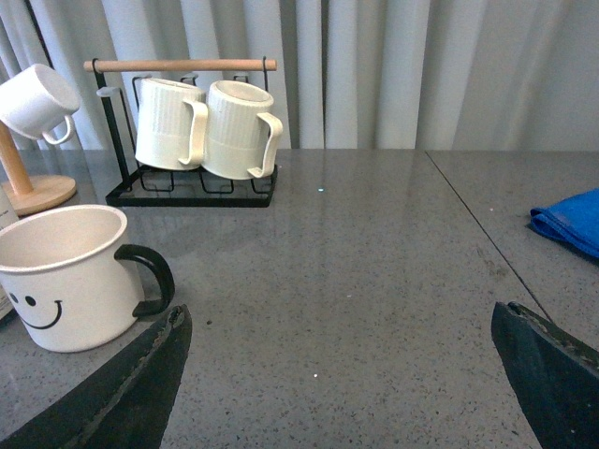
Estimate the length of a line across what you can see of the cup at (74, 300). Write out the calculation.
Real span ≈ 11.8 cm
Opposite edges: (54, 210), (86, 349)
Span in the image = √((86 − 54)² + (349 − 210)²) = 143 px
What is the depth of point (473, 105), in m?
0.695
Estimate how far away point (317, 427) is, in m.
0.235
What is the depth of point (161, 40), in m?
0.655
